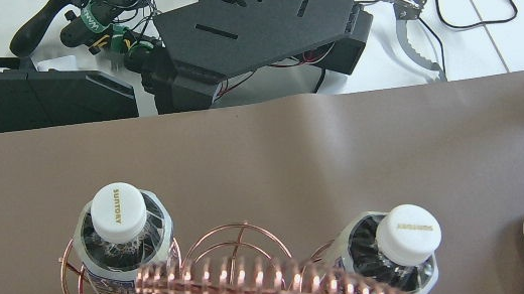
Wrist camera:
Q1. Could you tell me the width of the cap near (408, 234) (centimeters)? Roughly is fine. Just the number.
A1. 3

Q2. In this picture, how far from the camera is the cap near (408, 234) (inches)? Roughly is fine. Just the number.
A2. 10

